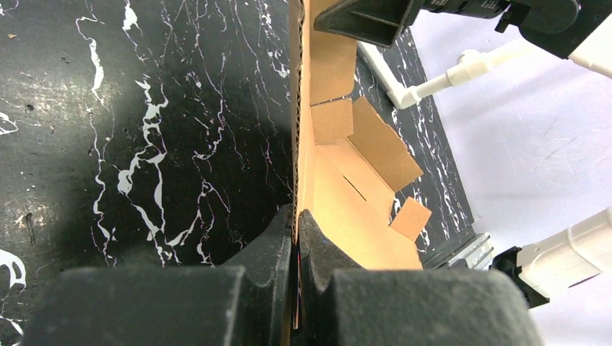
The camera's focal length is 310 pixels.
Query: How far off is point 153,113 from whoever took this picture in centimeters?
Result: 28.7 centimetres.
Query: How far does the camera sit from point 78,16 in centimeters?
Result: 26.4 centimetres.
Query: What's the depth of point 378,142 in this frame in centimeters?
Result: 47.8 centimetres.
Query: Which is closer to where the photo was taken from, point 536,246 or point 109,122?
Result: Point 109,122.
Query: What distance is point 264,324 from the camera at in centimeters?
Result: 5.3 centimetres.
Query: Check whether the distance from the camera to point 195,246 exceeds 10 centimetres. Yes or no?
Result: Yes.
